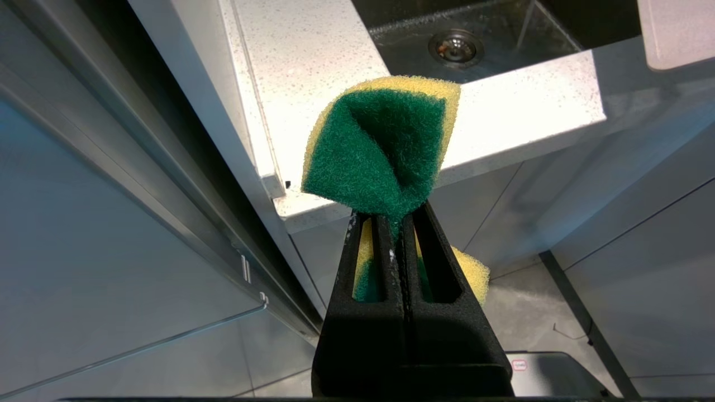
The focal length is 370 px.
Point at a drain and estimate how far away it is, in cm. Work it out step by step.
Pixel: (455, 46)
Opposite edges: (428, 44), (484, 52)
Apparent span = √((484 - 428)² + (52 - 44)²) = 57 px
Real span ≈ 12.0 cm
Depth = focal length × real span / apparent span = 370 × 12.0 / 57 = 77.9 cm
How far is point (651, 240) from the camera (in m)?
0.76
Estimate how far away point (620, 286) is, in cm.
89.6
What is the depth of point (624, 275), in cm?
87.0
